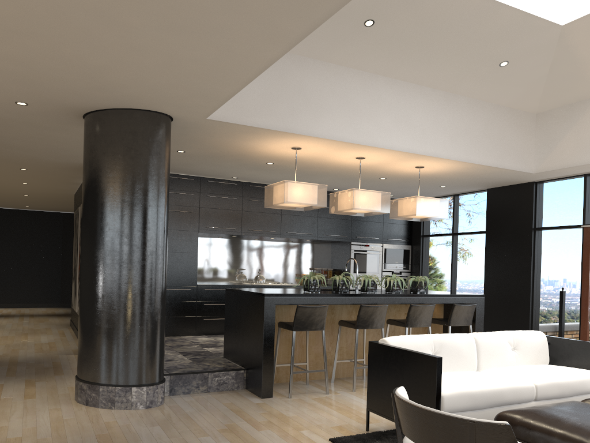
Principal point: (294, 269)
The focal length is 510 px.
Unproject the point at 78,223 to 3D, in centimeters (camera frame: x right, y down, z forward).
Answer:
(-390, -84, 914)

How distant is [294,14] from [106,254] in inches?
111

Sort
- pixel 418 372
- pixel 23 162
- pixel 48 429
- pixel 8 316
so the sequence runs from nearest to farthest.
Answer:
pixel 418 372 → pixel 48 429 → pixel 23 162 → pixel 8 316

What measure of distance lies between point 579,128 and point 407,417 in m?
5.49

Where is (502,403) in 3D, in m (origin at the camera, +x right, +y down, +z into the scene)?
(1.54, 0.99, 3.78)

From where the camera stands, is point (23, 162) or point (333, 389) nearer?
point (333, 389)

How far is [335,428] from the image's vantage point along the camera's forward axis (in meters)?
4.27

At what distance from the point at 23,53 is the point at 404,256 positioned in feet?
25.2

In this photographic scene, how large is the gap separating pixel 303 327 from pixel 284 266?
13.9 feet

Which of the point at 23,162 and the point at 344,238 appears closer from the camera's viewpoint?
the point at 23,162

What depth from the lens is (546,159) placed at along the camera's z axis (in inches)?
269

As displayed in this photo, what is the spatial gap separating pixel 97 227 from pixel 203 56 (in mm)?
2041

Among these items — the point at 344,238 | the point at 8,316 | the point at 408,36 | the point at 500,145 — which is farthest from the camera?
the point at 8,316

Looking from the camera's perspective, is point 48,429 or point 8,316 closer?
point 48,429

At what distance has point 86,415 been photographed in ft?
14.6

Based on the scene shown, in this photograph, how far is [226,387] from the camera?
17.9 ft

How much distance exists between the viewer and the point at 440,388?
139 inches

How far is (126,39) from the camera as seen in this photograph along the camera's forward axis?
3193 millimetres

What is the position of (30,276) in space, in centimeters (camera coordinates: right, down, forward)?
(-740, 16, 1425)

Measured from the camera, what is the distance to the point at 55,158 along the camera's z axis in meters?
6.95

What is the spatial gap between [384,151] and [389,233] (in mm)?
3889

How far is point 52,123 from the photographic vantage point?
5185 millimetres

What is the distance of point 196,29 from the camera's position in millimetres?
3031
